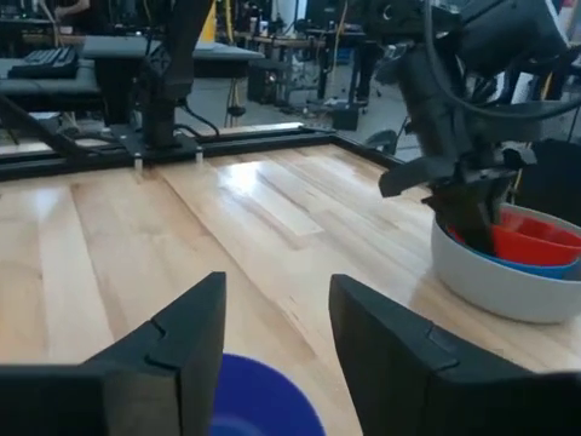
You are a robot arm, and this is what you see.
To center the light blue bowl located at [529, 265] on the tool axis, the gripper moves 9.5 inches right and 4.1 inches down.
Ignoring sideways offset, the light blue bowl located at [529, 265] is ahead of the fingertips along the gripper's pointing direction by 8.6 inches.
